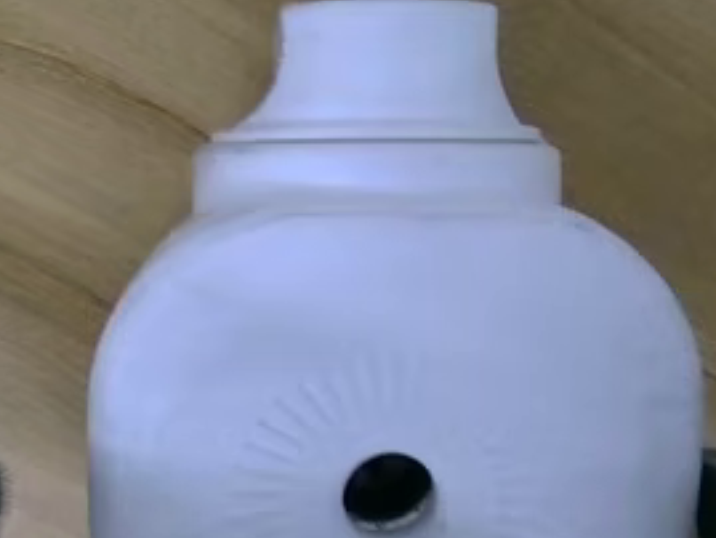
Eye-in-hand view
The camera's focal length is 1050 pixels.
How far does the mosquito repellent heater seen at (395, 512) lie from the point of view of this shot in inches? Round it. 4 in
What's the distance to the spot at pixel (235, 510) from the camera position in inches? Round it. 3 in
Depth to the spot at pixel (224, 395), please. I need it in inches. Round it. 3 in
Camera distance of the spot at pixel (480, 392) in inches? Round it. 3 in
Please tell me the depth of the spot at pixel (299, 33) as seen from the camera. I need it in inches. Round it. 4 in
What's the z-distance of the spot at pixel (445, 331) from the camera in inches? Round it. 3 in
